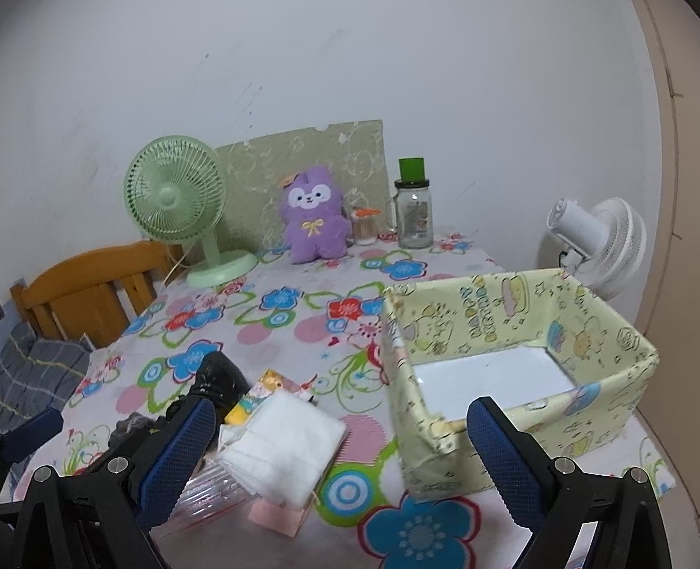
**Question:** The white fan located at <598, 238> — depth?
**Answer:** 57 centimetres

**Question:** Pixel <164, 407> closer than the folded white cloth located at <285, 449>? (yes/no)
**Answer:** no

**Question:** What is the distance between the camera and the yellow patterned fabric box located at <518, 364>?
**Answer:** 27 centimetres

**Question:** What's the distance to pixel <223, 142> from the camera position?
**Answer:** 65 centimetres

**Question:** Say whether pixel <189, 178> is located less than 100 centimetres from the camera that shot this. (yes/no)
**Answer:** yes

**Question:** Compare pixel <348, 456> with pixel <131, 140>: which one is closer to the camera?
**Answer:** pixel <348, 456>

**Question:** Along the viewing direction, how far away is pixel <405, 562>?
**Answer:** 13 centimetres

